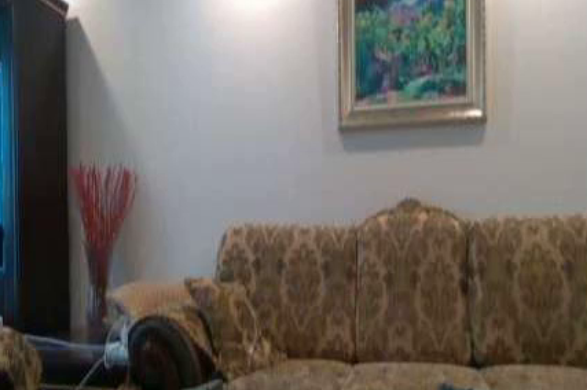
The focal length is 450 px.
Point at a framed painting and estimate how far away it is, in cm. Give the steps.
Location: (411, 21)
Endpoints: (340, 44), (484, 42)
Apparent span = √((484 - 340)² + (44 - 42)²) = 144 px
True span ≈ 75.9 cm
Distance from the camera = focal length × true span / apparent span = 450 × 75.9 / 144 = 237.2 cm
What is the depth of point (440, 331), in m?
2.05
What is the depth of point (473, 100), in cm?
235.0
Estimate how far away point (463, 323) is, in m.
2.04
